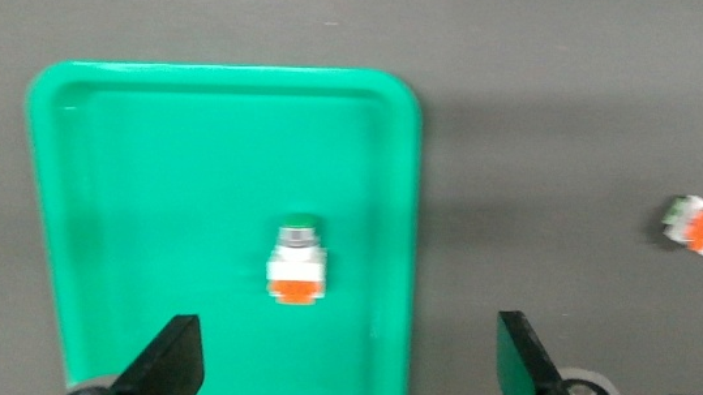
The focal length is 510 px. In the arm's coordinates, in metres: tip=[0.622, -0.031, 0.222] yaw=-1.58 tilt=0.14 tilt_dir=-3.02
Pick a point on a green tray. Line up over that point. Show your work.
Green tray: pixel (159, 137)
Going straight down, the gripper lands at: (364, 170)
Offset right in the picture ~ -0.150 m
Offset up in the picture ~ 0.031 m
Picture right, in the arm's axes = (cos(yaw), sin(yaw)) = (cos(-1.58), sin(-1.58)) = (-0.009, -1.000)
Picture up, in the arm's axes = (-sin(yaw), cos(yaw)) = (1.000, -0.009)
Move = offset right * picture right + offset up * picture up = -0.150 * (-0.009, -1.000) + 0.031 * (1.000, -0.009) = (0.032, 0.150) m
Target = tip + move = (0.622, -0.031) + (0.032, 0.150) = (0.654, 0.119) m
Length of the move = sqrt(0.032**2 + 0.150**2) = 0.153 m
Already lined up (within 0.02 m)? 0.153 >= 0.02, so no
